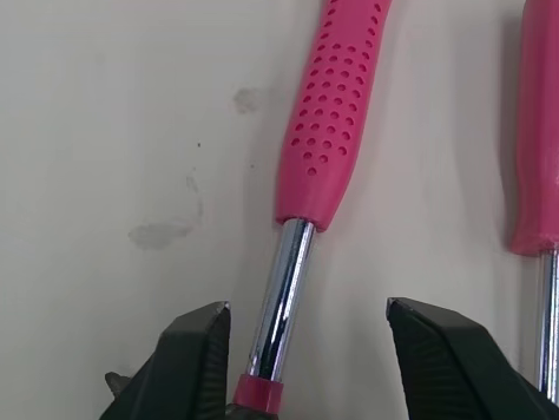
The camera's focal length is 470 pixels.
If the items were listed from top to bottom as they appear in the image, would the thin metal shaft come before the pink perforated handle?
[A] no
[B] yes
A
If the photo were a map with north at the top, would the pink perforated handle be north of the thin metal shaft?
[A] yes
[B] no
A
